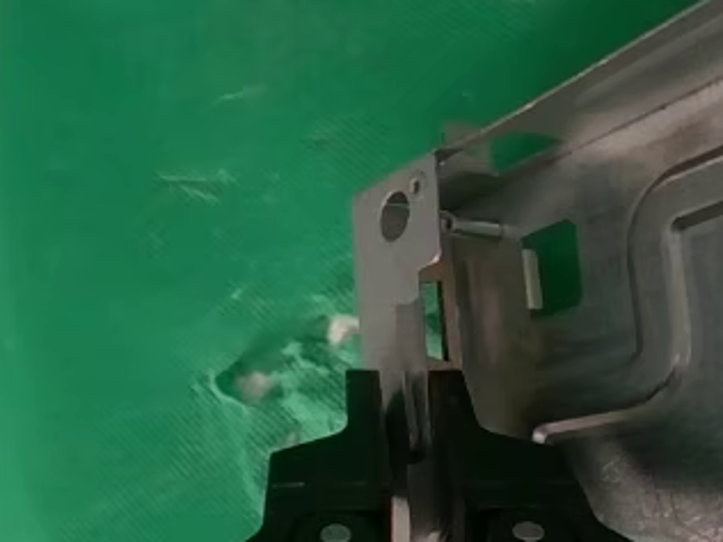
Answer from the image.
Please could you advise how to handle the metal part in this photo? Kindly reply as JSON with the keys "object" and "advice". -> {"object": "metal part", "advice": "Hold it firmly by a flat section, move it slowly to avoid bending the thin sheet, and keep bare hands away from edges that may be sharp."}
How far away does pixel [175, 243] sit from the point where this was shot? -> 25 cm
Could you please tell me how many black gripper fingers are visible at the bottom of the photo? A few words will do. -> Two gripper fingers.
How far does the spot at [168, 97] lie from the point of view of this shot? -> 26 cm
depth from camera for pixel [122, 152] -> 27 cm
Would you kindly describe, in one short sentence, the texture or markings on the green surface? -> The green surface has fine diagonal lines, along with scuffs and pale worn patches.
